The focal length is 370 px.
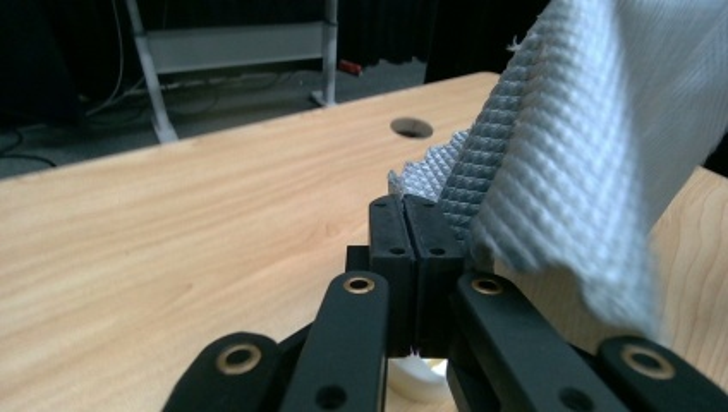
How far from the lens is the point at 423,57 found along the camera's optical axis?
101.18 inches

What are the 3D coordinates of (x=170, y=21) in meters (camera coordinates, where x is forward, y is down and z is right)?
(1.536, -0.769, -0.804)

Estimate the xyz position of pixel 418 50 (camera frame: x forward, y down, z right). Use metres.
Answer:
(2.519, -1.056, 0.364)

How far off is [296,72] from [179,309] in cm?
204.6

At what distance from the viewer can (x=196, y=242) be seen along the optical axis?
265 mm

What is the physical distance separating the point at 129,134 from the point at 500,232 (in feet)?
5.660

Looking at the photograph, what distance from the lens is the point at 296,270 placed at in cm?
25.7

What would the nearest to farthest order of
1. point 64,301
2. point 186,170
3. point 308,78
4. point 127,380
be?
point 127,380, point 64,301, point 186,170, point 308,78

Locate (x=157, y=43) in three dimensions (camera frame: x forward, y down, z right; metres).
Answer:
(1.315, -0.579, -0.737)

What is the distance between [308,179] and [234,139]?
97mm

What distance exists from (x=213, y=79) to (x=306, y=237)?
185.0 centimetres

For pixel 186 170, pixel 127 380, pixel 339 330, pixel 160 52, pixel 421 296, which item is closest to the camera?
pixel 339 330

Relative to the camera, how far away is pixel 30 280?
0.228m

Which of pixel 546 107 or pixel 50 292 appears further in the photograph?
pixel 50 292

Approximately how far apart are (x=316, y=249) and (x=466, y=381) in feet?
0.690

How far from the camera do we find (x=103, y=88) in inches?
61.74

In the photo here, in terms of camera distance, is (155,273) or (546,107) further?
(155,273)

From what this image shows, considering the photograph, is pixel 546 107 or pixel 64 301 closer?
pixel 546 107

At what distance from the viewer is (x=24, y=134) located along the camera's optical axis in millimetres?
1402

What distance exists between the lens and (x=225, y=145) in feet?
1.189

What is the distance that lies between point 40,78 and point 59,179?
119.7cm

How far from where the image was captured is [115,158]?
1.074 feet

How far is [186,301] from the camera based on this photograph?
229 millimetres
